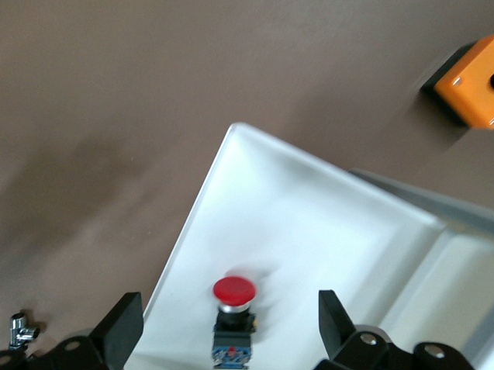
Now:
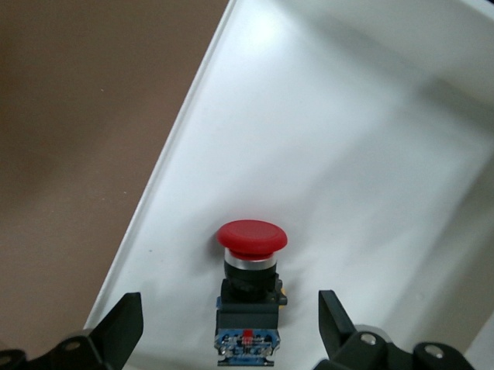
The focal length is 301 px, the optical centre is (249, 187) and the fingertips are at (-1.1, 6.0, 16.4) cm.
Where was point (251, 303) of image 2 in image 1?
[234, 331]
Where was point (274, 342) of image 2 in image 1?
[248, 355]
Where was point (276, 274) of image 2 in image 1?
[248, 314]
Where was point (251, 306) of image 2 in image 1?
[233, 333]
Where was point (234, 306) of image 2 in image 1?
[223, 333]
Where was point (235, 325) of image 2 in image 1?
[224, 344]
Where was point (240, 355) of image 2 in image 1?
[227, 362]
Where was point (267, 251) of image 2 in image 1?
[243, 300]
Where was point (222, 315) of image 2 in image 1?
[216, 338]
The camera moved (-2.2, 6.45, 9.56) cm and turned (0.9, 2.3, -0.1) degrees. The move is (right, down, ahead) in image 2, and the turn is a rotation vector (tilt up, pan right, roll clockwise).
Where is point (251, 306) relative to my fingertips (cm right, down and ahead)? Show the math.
Match in image 1: (233, 333)
Lens distortion: small, but the parallax is too slight for a reliable depth
Estimated depth: about 16.8 cm
Right of the camera = (x - centre x) * depth / focal length = (251 - 249) * 16.8 / 301 = 0.1 cm
Down from the camera = (y - centre y) * depth / focal length = (306 - 187) * 16.8 / 301 = 6.6 cm
Offset = (right, down, depth) - fingertips = (0.1, 6.6, 16.8) - (-1.1, 6.0, 16.4) = (1.2, 0.6, 0.4) cm
Between the fingers? yes
